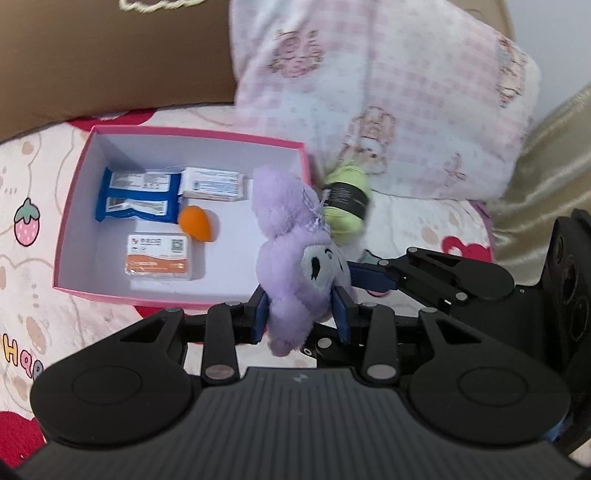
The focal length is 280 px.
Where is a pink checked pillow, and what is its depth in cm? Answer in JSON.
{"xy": [388, 92], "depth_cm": 37.5}
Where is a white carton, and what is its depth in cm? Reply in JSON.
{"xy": [214, 184], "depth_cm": 37.9}
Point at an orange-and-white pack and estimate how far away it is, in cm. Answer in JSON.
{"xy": [159, 258], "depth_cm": 31.2}
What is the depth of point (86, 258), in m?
0.273
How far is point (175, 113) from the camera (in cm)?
41.2
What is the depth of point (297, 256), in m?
0.144
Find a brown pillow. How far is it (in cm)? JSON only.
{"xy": [110, 55], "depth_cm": 27.6}
